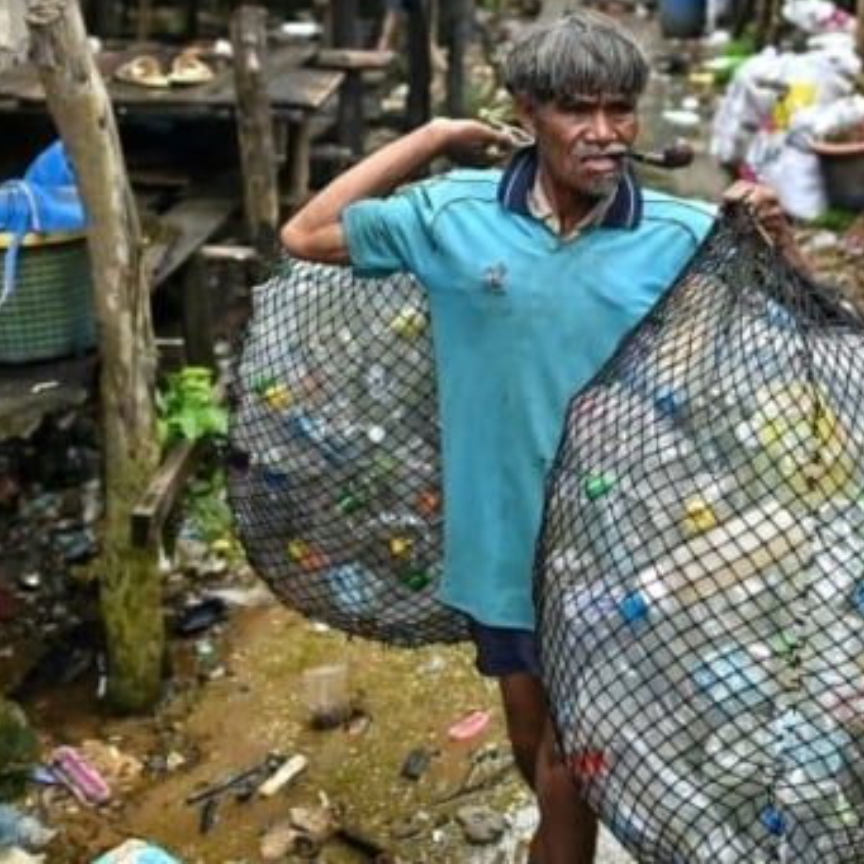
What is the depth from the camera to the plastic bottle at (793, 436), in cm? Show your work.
Edges: (767, 387), (825, 501)
Physical size across the view ≈ 21.9 cm
Size in the image = √((825 - 767)² + (501 - 387)²) = 128 px
Focal length ≈ 1650 px
Distance = focal length · physical size / size in the image = 1650 · 21.9 / 128 = 282.3 cm
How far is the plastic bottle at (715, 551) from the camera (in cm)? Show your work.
Edges: (623, 609), (803, 526)
Physical size across the view ≈ 33.2 cm
Size in the image = √((803 - 623)² + (609 - 526)²) = 198 px
Distance = focal length · physical size / size in the image = 1650 · 33.2 / 198 = 276.7 cm
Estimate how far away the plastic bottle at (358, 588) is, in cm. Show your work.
Edges: (329, 585), (383, 585)
Physical size across the view ≈ 11.6 cm
Size in the image = 383 - 329 = 54 px
Distance = focal length · physical size / size in the image = 1650 · 11.6 / 54 = 354.4 cm
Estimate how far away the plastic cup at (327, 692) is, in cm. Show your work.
Edges: (328, 664), (328, 728)
Physical size across the view ≈ 18.9 cm
Size in the image = 728 - 664 = 64 px
Distance = focal length · physical size / size in the image = 1650 · 18.9 / 64 = 487.3 cm
